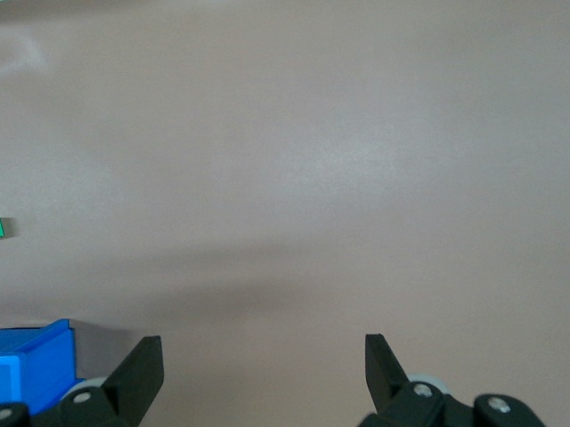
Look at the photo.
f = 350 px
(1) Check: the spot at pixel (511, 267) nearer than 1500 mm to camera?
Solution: yes
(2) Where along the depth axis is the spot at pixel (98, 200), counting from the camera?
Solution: 634 mm
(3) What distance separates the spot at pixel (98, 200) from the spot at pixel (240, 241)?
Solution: 275 mm
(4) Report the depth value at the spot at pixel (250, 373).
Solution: 645 mm
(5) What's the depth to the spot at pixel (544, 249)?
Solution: 614 mm
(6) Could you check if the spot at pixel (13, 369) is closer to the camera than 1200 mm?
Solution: yes
